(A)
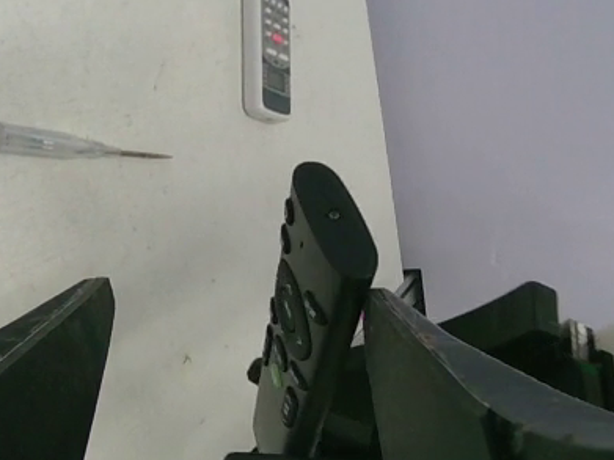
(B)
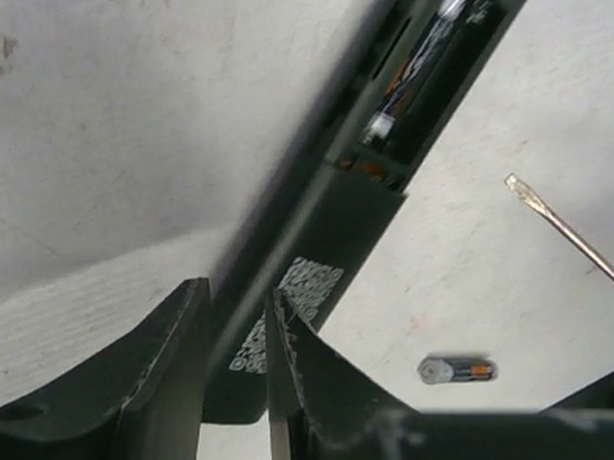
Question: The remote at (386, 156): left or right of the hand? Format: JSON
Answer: {"value": "right"}

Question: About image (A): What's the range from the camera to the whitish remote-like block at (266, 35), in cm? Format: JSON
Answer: {"value_cm": 48.9}

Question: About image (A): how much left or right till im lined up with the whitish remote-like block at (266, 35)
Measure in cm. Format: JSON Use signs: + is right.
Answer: {"right_cm": 0.8}

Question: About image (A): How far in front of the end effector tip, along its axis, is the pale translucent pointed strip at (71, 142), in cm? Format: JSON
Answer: {"value_cm": 16.3}

